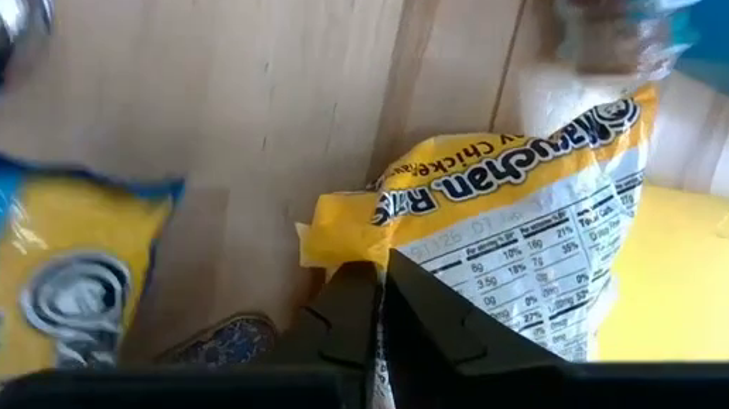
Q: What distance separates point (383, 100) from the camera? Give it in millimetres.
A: 146
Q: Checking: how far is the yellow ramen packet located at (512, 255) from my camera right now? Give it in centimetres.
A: 11.9
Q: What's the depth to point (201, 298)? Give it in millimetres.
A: 140
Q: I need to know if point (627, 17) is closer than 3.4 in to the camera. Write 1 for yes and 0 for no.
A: 0
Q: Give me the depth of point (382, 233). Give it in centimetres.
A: 10.1
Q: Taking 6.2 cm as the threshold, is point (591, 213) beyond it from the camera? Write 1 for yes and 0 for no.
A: 1
